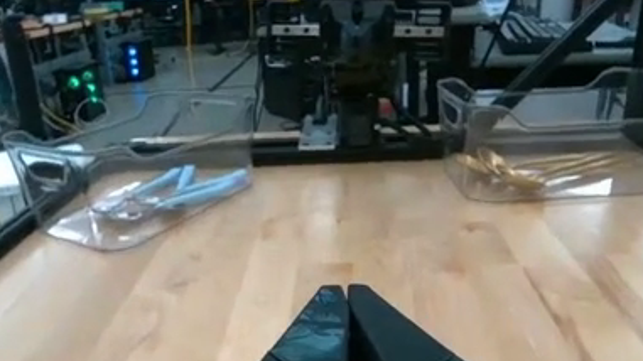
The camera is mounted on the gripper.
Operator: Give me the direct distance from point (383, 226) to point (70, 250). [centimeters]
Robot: It comes to 32.0 centimeters.
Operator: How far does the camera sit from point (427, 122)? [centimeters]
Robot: That's 79.0 centimeters.
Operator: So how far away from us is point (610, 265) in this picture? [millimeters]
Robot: Maybe 464 millimeters.
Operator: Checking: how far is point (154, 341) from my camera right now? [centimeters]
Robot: That's 39.0 centimeters.
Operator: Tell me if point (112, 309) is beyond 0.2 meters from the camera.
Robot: yep
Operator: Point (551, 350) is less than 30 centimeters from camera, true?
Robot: nope
